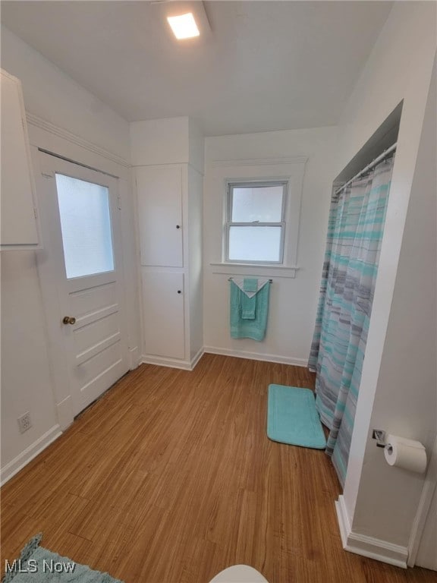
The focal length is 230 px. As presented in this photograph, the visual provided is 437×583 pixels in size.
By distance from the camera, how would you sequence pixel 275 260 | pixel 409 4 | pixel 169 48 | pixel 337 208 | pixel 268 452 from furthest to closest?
pixel 275 260
pixel 337 208
pixel 268 452
pixel 169 48
pixel 409 4

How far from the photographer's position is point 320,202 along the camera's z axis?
7.91 feet

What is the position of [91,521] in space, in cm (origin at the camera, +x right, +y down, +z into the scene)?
(-67, 121, 122)

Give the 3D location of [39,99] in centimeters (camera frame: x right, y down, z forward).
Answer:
(-112, -119, 145)

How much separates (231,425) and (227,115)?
106 inches

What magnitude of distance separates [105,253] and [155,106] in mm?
1337

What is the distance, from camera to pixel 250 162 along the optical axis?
2498mm

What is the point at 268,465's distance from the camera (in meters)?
1.55

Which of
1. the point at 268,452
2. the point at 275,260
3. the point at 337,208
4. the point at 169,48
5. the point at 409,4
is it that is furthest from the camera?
the point at 275,260

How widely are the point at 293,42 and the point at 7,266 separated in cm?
208

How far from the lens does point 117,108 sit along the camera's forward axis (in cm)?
204

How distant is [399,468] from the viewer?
1.04m

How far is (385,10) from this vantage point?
44.2 inches

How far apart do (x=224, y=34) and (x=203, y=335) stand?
267cm

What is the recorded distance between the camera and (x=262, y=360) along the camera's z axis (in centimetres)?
288

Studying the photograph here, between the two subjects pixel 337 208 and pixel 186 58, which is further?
pixel 337 208

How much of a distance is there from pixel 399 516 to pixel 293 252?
2097 millimetres

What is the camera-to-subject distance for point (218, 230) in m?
2.74

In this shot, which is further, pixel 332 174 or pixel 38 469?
pixel 332 174

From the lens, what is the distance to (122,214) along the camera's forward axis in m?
2.27

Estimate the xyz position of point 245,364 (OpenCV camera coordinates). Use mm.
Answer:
(324, 879, 2797)

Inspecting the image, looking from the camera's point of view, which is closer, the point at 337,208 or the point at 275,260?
the point at 337,208

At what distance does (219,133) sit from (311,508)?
3163mm
